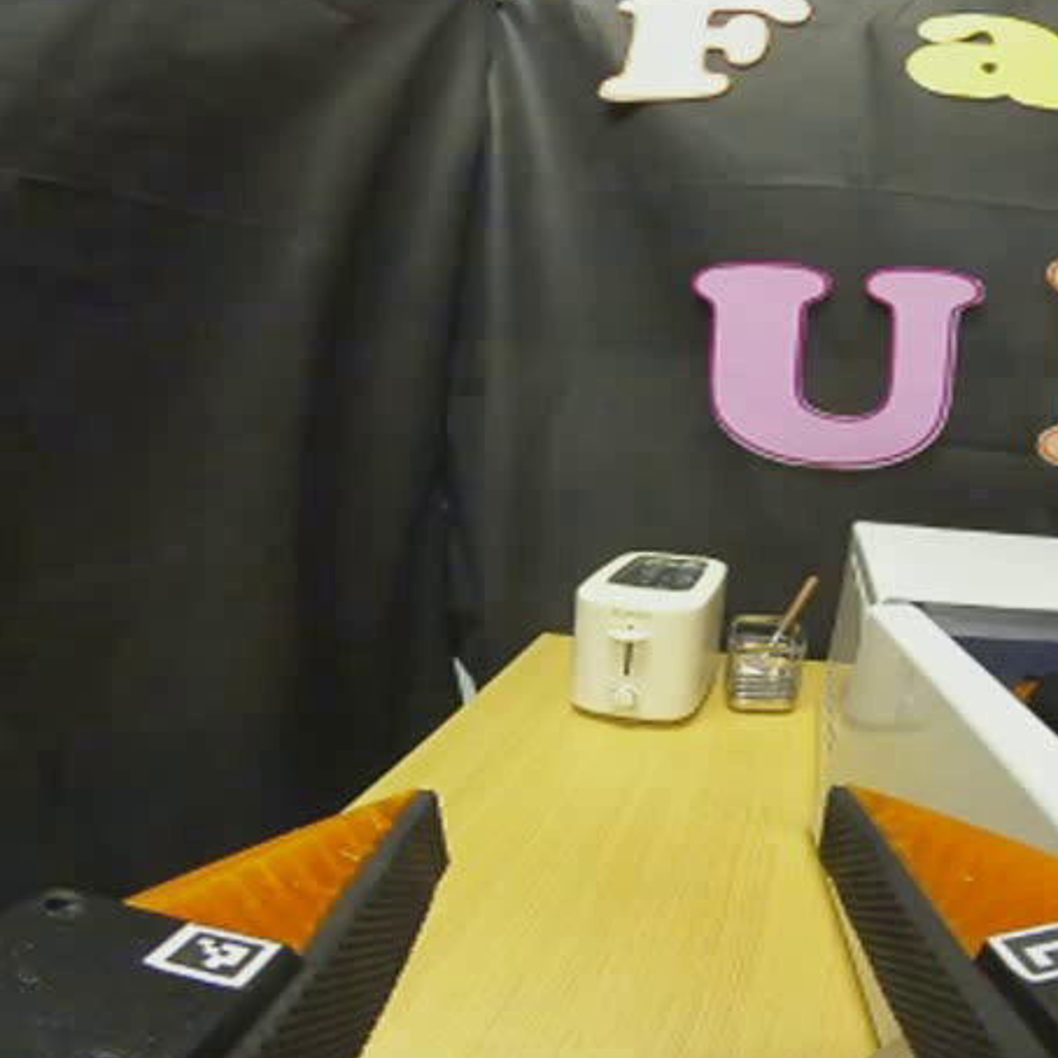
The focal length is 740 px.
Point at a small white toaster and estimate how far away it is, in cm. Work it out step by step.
Position in the image: (649, 604)
Edge pixels: (573, 632), (718, 640)
Size in the image = √((718 − 573)² + (640 − 632)²) = 145 px
True size ≈ 13.4 cm
Distance = focal length × true size / size in the image = 740 × 13.4 / 145 = 68.4 cm
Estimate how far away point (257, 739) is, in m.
0.667
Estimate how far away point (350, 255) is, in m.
0.687
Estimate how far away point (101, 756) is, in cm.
49.0
